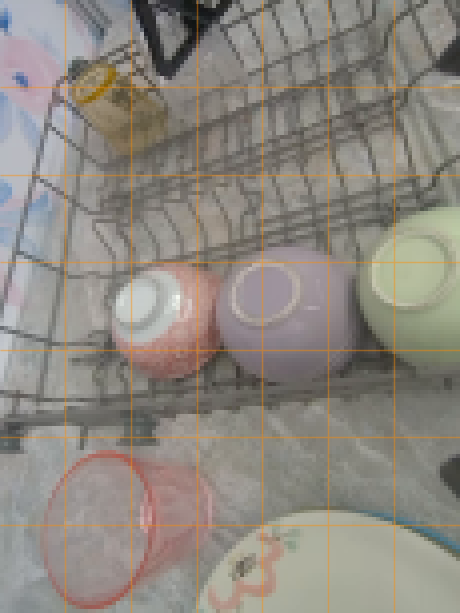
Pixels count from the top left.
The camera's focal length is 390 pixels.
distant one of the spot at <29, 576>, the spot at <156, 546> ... spot at <29, 576>
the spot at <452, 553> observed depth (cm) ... 21.7
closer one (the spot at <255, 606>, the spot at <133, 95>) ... spot at <255, 606>
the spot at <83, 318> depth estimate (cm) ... 46.0
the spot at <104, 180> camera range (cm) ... 52.7
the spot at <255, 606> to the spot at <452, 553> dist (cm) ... 12.0
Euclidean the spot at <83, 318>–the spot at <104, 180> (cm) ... 20.2
